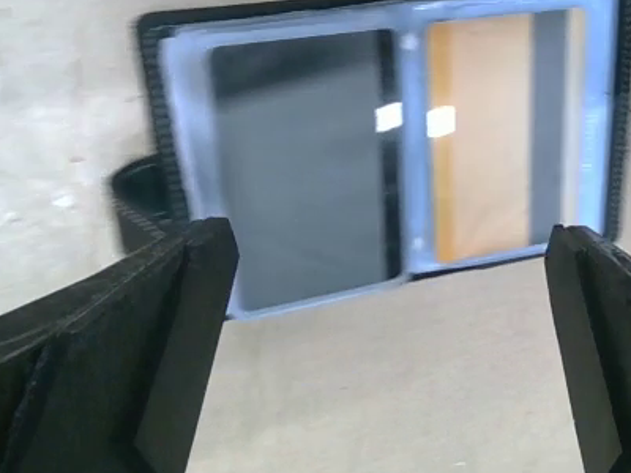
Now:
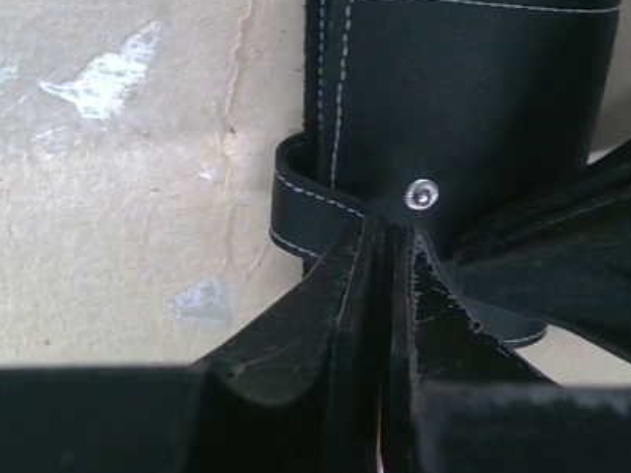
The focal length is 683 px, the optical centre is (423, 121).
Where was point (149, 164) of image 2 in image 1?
[5, 198]
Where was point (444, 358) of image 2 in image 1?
on the gripper
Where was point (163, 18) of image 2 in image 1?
out of view
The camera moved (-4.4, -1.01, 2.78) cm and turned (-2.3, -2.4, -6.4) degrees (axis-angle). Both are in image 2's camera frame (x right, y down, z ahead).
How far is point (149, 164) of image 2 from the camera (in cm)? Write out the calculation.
Same point in image 1: (5, 198)
Lens distortion: small
With the camera's turn undone = (5, 198) rotated by (2.3, 2.4, 6.4) degrees = (40, 125)
Disparity in x = 40 - 149 = -109 px
Pixels from centre = 40 - 423 = -383 px
Depth = (focal length * move right - pixels from centre * move ahead) / disparity = (683 * (-4.4) - (-383) * 2.78) / (-109) = (-3005.2 - (-1064.74)) / (-109) = -1940.46 / (-109) = 17.8 cm
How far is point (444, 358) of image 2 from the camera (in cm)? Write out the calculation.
Same point in image 1: it moves with the camera, so can't triangulate
Depth by eye: about 7.6 cm
